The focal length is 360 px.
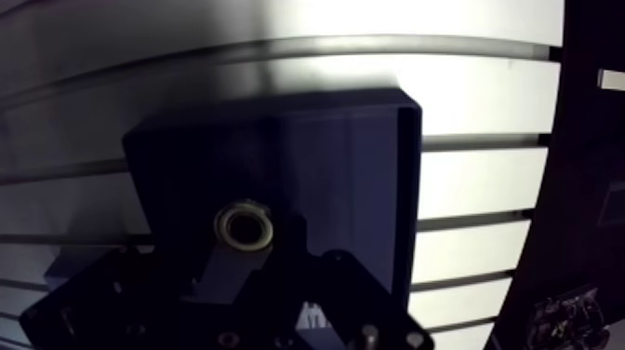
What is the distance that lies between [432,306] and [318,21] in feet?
0.642

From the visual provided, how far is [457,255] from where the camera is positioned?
0.678 feet

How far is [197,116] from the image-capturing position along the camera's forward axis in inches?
5.82

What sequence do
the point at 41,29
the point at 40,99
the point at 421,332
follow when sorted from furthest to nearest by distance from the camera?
the point at 40,99 → the point at 41,29 → the point at 421,332

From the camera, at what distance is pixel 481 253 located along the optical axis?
20.7 cm

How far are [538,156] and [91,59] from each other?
0.248 meters

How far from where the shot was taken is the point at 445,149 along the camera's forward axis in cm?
17.5

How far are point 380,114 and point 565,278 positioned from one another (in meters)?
2.021

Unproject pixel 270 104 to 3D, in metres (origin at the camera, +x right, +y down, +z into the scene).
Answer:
(-0.016, -0.034, 0.149)

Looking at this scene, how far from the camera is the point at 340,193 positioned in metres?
0.177

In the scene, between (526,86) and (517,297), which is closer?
(526,86)

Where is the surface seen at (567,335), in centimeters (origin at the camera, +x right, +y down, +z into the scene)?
(140.9, 82.0, 143.0)

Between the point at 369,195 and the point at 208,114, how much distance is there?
8.7 centimetres

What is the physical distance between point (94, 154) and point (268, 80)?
10.6 cm

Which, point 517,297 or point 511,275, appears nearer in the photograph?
point 511,275

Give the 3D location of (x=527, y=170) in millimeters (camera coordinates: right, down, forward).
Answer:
(127, -8, 179)

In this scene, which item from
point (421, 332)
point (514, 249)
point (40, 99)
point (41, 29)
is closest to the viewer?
point (421, 332)

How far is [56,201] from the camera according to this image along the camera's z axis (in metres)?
0.187

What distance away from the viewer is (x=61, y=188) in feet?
0.600

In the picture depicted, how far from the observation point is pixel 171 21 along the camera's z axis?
0.465 ft

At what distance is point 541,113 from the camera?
162mm

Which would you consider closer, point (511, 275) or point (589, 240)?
point (511, 275)

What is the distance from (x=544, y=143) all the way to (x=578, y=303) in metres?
2.005
